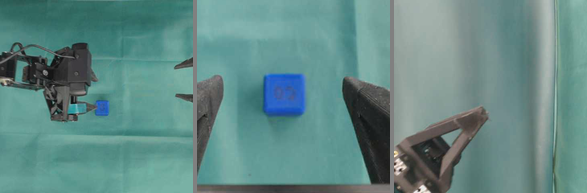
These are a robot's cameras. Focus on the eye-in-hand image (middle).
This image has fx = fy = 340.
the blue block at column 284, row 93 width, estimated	4.0 cm
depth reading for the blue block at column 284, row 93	32.1 cm
